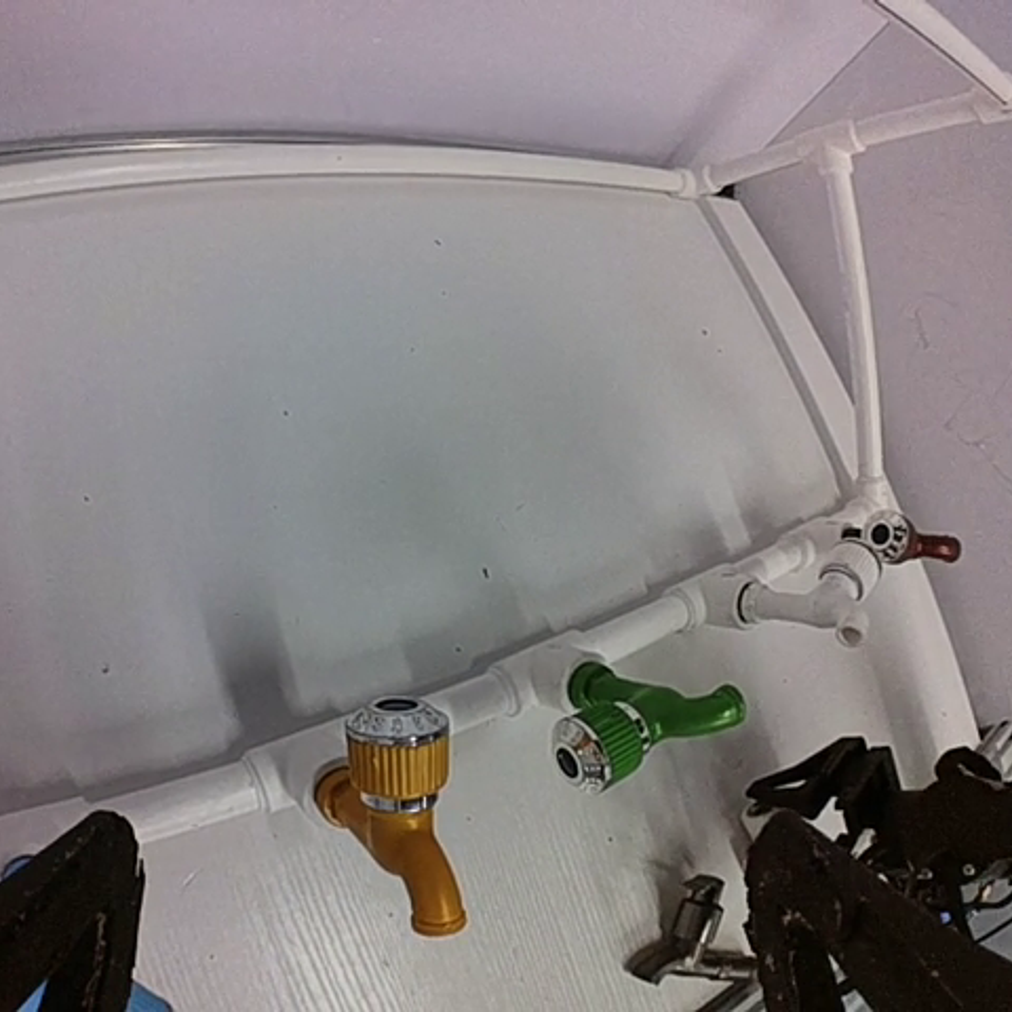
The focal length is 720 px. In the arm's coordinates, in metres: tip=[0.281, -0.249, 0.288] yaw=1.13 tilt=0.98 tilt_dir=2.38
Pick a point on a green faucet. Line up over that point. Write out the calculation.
Green faucet: pixel (625, 717)
Going straight down, the gripper lands at: (215, 826)
Error right in the image ≈ 0.159 m
Error up in the image ≈ 0.052 m
Image right, in the arm's axes = (cos(yaw), sin(yaw)) = (cos(1.13), sin(1.13)) = (0.427, 0.904)
Image up, in the arm's axes = (-sin(yaw), cos(yaw)) = (-0.904, 0.427)
Move = error right × image right + error up × image up = 0.159 × (0.427, 0.904) + 0.052 × (-0.904, 0.427) = (0.021, 0.166) m
New position = tip + move = (0.281, -0.249) + (0.021, 0.166) = (0.302, -0.083) m
Length of the move = √(0.021² + 0.166²) = 0.167 m
Lined up already (within 0.02 m)? 0.167 ≥ 0.02, so no
